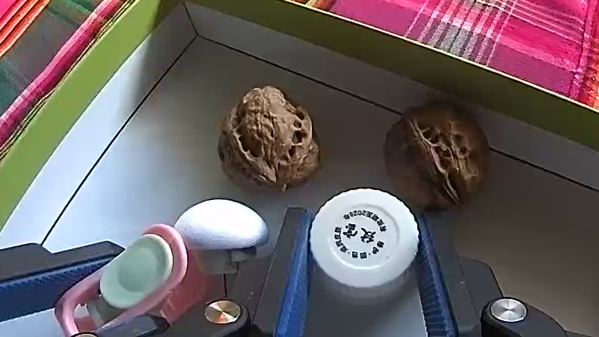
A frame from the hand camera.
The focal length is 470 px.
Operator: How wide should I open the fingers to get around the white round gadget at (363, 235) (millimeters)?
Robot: Around 26 millimetres
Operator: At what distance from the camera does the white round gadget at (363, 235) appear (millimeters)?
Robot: Around 110 millimetres
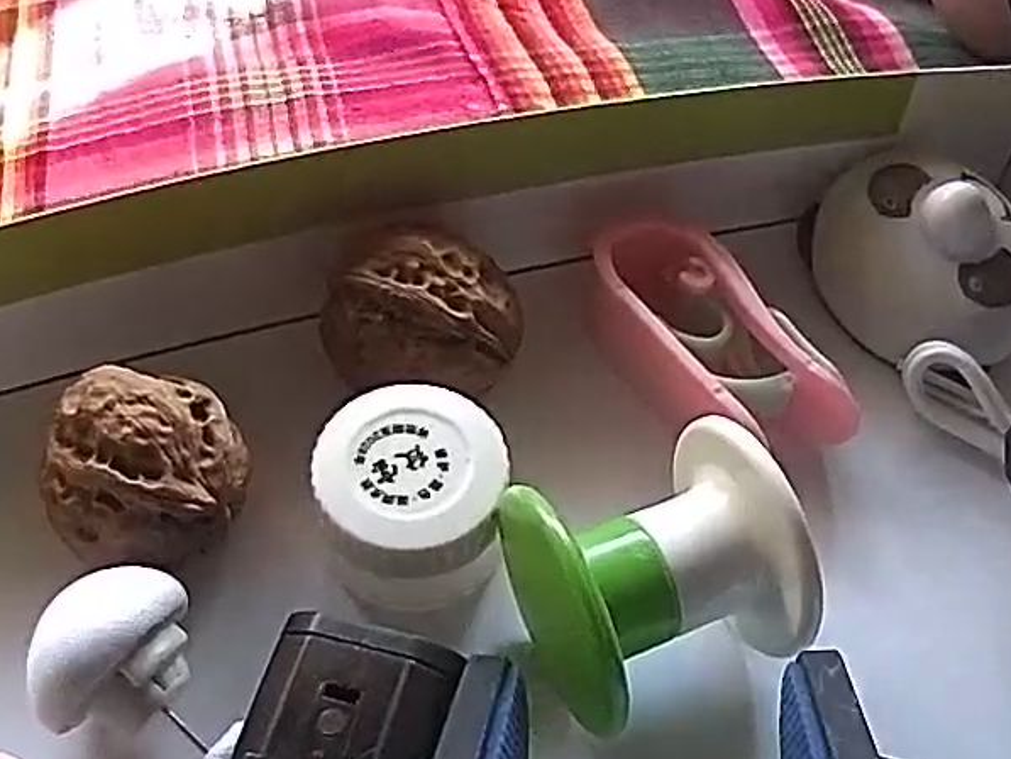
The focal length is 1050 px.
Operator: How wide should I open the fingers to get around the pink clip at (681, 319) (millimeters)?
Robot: Around 24 millimetres
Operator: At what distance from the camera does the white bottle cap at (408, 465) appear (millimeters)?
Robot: Around 135 millimetres
